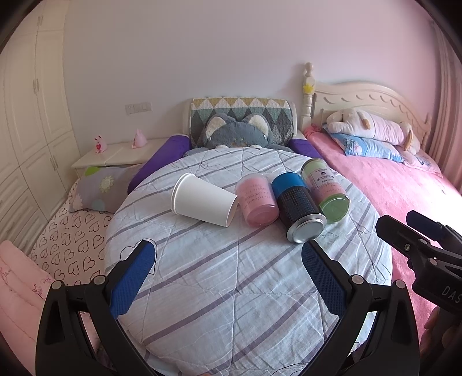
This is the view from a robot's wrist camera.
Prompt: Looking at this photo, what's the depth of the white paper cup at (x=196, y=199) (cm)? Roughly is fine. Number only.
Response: 27

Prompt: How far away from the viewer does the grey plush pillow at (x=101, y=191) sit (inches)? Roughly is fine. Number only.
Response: 36

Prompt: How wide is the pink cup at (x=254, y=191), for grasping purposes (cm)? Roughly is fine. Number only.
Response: 6

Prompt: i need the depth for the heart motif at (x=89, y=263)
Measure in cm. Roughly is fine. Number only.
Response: 63

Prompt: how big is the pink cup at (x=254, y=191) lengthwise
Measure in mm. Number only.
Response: 88

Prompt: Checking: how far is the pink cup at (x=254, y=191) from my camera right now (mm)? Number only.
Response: 278

